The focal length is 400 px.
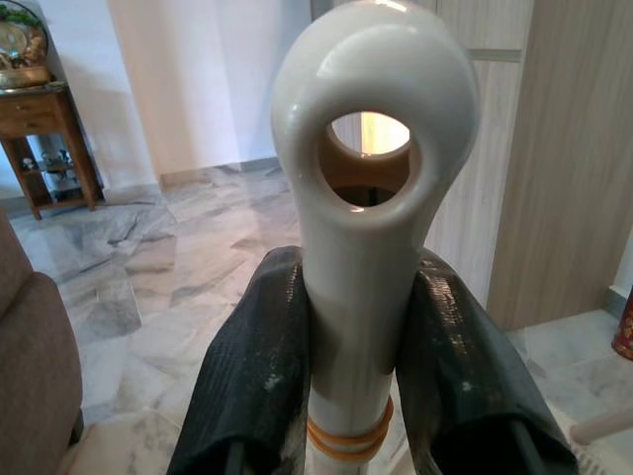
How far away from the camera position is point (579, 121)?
0.916 meters

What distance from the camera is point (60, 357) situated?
0.865 m

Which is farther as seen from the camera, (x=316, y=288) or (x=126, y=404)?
(x=126, y=404)

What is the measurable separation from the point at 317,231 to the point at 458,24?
3.754 ft

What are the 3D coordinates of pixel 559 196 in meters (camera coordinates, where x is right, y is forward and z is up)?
(0.596, 1.005, 0.099)

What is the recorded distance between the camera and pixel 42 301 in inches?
33.36

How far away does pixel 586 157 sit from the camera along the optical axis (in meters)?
0.969

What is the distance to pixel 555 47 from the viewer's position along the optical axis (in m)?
0.828

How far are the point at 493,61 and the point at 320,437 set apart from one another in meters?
1.015

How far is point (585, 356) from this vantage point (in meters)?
1.094

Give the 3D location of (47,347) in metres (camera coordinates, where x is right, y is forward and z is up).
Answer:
(-0.565, 0.833, -0.232)

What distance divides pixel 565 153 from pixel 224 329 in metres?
1.074

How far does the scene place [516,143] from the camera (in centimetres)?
90.5

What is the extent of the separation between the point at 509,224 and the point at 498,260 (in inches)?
4.22

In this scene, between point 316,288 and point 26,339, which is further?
point 26,339

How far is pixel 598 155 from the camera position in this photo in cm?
97.6

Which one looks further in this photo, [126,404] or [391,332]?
[126,404]

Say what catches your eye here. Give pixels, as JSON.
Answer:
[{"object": "broom handle", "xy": [361, 148]}]
